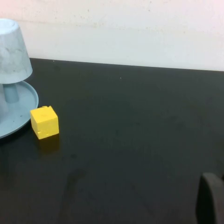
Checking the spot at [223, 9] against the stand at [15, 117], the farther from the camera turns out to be the spot at [223, 9].
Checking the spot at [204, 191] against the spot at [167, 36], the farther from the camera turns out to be the spot at [167, 36].
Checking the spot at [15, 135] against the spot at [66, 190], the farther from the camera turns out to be the spot at [15, 135].
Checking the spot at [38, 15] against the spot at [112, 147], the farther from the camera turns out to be the spot at [38, 15].
